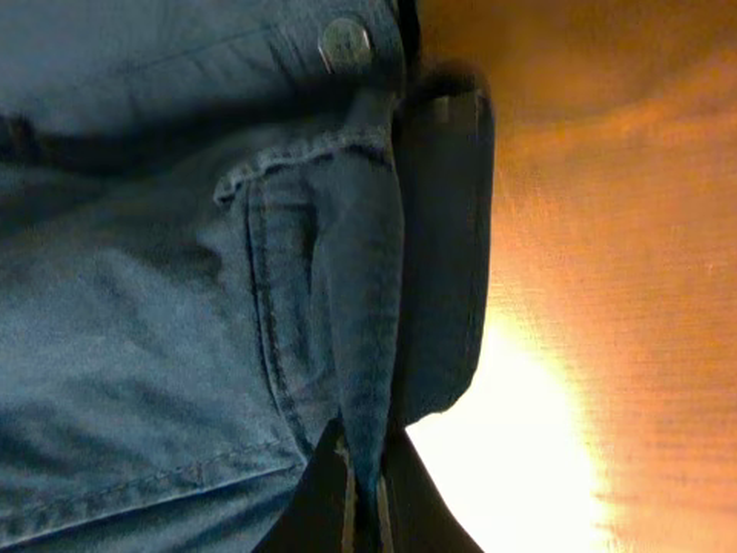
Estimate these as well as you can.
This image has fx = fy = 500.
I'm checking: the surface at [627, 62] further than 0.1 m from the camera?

Yes.

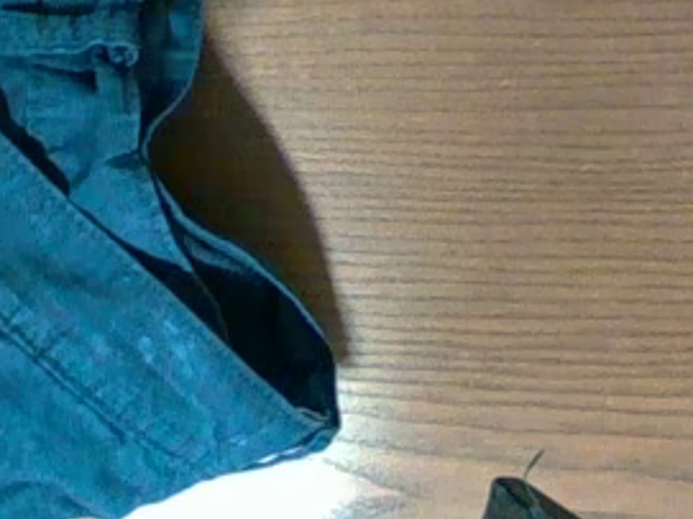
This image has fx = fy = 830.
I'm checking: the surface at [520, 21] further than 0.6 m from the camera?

No.

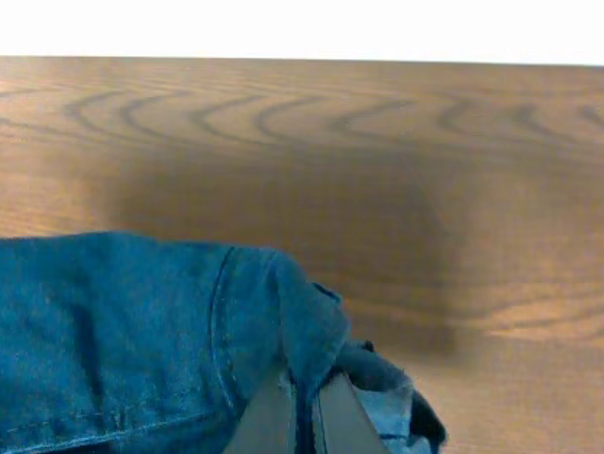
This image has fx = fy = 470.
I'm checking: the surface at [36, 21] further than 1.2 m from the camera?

No.

